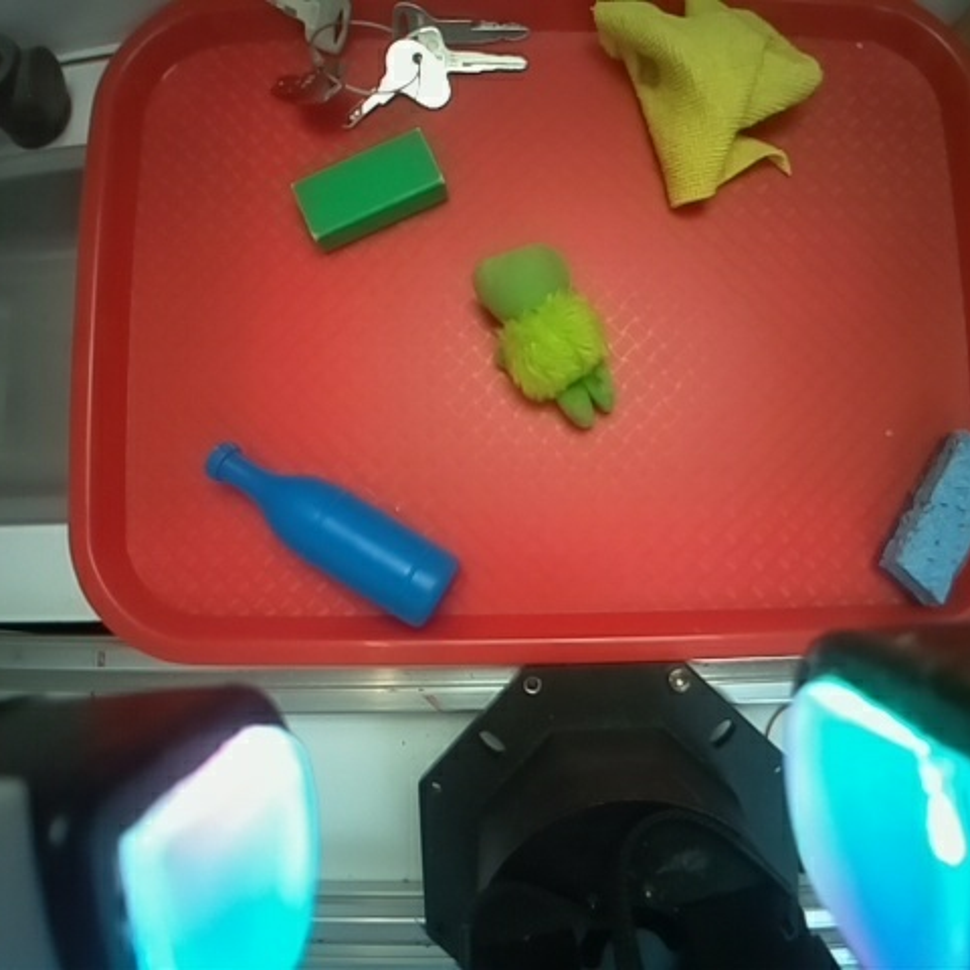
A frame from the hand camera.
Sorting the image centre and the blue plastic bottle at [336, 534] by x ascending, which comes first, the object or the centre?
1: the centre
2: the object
2

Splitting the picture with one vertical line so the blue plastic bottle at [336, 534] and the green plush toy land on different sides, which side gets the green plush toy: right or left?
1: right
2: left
1

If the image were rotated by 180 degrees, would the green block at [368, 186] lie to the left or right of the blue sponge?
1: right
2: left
1

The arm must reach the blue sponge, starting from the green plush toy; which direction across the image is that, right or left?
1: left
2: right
2

